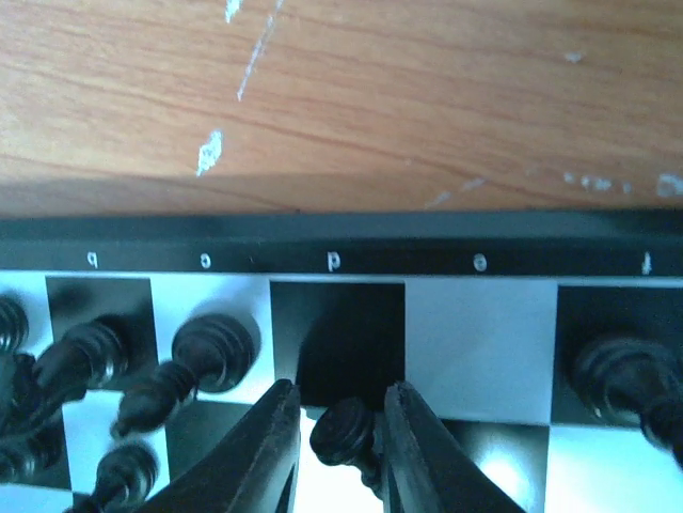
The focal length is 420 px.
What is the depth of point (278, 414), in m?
0.070
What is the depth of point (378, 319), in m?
0.095
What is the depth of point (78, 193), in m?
0.123
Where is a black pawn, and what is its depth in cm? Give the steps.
Location: (211, 347)
Edges: (120, 403), (248, 333)
Size in the image = √((248 − 120)² + (403 − 333)²) = 146 px
Real size ≈ 3.2 cm
Distance from the camera = focal length × real size ÷ size in the image = 420 × 3.2 ÷ 146 = 9.2 cm
